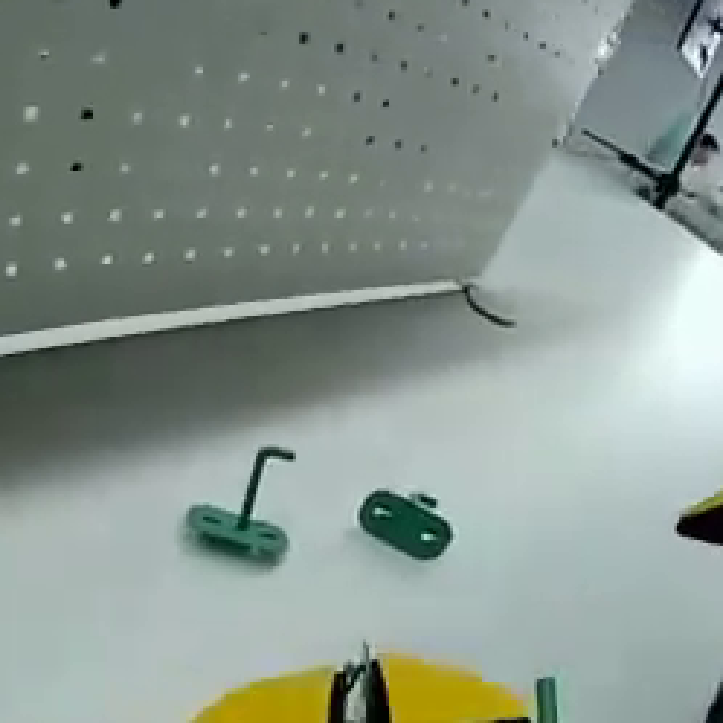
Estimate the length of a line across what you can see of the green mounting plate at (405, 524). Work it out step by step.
Physical size ~ 4.2 cm
Edges: (367, 500), (448, 540)
Size in the image = sqrt((448 - 367)**2 + (540 - 500)**2) = 90 px
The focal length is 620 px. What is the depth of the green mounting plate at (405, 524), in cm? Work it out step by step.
Depth = focal length * physical size / size in the image = 620 * 4.2 / 90 = 28.9 cm
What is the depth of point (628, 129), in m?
4.262
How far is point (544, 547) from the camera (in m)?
0.324
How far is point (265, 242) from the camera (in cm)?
36.0
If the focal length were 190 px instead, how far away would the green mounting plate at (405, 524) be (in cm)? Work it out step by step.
Depth = focal length * physical size / size in the image = 190 * 4.2 / 90 = 8.9 cm
